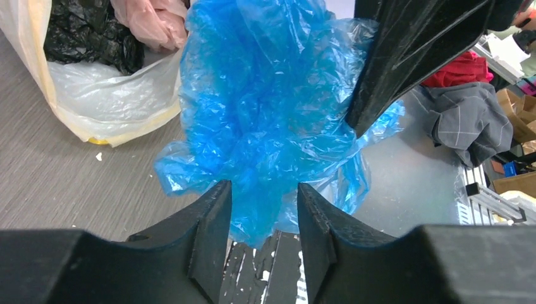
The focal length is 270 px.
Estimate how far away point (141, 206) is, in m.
0.33
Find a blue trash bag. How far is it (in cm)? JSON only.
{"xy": [274, 57], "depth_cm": 12.3}
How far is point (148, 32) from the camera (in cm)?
33.6
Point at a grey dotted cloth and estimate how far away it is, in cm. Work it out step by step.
Location: (468, 126)
Endpoints: (460, 85), (475, 167)
Size in the image = sqrt((475 - 460)^2 + (167 - 85)^2) = 83 px
Actual size: about 21.2 cm
Distance from the camera = focal length * actual size / size in the image = 270 * 21.2 / 83 = 69.0 cm
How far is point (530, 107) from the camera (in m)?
2.65
